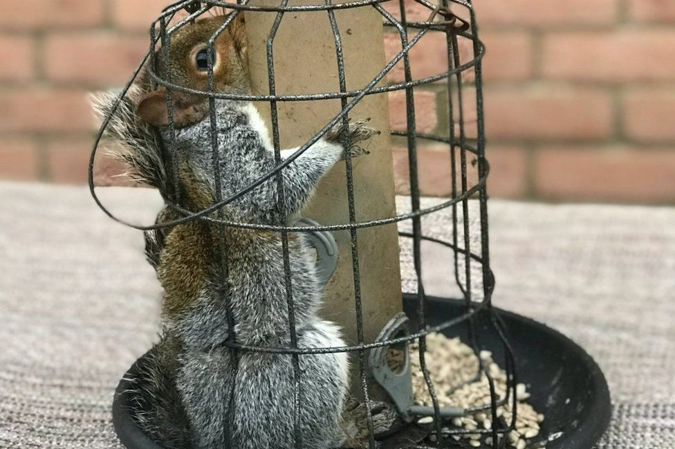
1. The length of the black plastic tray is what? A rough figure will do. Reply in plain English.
The real-world length of the black plastic tray comes to approximately 0.29 m.
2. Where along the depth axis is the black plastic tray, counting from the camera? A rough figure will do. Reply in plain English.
Relative to the camera, the black plastic tray sits at a depth of 0.87 m.
